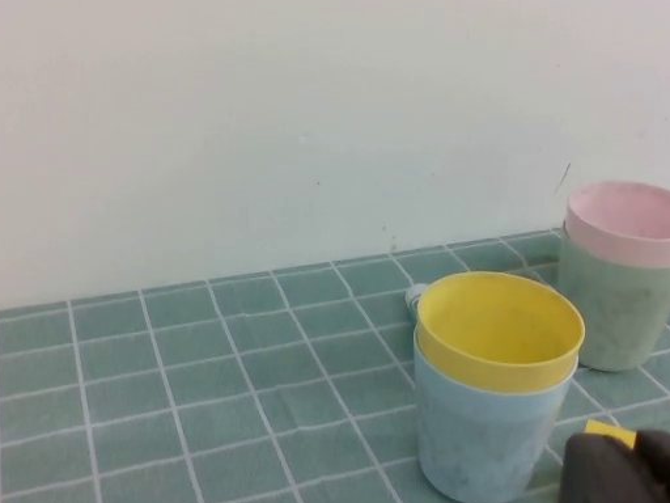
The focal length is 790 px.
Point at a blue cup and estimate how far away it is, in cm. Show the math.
Pixel: (483, 438)
Opposite edges: (417, 412), (545, 440)
Size in the image = sqrt((545 - 417)**2 + (440 - 412)**2) = 131 px
True size ~ 6.4 cm
Depth = focal length * true size / size in the image = 790 * 6.4 / 131 = 38.6 cm
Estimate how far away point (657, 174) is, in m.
0.708
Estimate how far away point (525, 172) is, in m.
0.659
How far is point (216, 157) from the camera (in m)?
0.563
